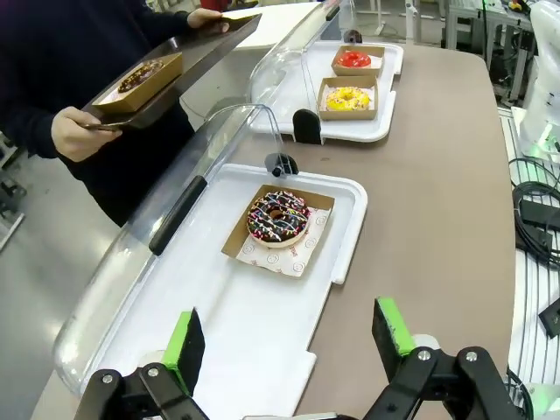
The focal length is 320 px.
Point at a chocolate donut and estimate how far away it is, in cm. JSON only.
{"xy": [278, 216], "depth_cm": 47.4}
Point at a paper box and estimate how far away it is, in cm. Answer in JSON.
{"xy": [364, 82], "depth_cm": 68.7}
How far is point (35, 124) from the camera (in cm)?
40.2
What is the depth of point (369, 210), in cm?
49.5
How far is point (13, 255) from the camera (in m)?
2.000
